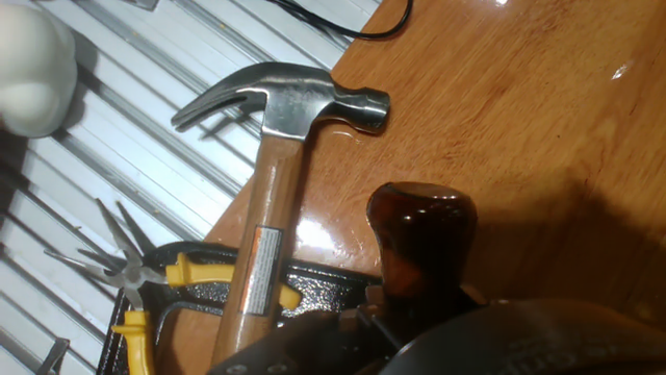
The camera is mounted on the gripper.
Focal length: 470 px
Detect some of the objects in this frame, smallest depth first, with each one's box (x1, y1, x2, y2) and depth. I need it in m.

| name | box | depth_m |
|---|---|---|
| claw hammer | [172, 63, 390, 365] | 0.300 |
| white rounded object | [0, 4, 77, 138] | 0.305 |
| yellow handled pliers | [45, 200, 301, 375] | 0.306 |

